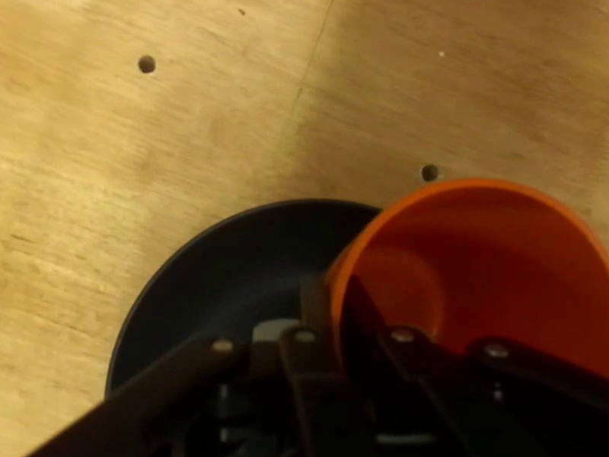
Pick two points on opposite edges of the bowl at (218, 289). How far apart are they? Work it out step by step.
Real size ≈ 12.2 cm
Opposite edges: (115, 343), (377, 208)
Size in pixels = √((377 - 115)² + (343 - 208)²) = 295 px
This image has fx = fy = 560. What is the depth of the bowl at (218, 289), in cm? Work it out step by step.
Depth = focal length · real size / size in pixels = 560 · 12.2 / 295 = 23.2 cm
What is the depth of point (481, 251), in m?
0.192
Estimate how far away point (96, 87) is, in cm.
29.3
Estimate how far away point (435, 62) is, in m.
0.303
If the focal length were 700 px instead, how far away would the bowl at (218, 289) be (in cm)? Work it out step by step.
Depth = focal length · real size / size in pixels = 700 · 12.2 / 295 = 28.9 cm
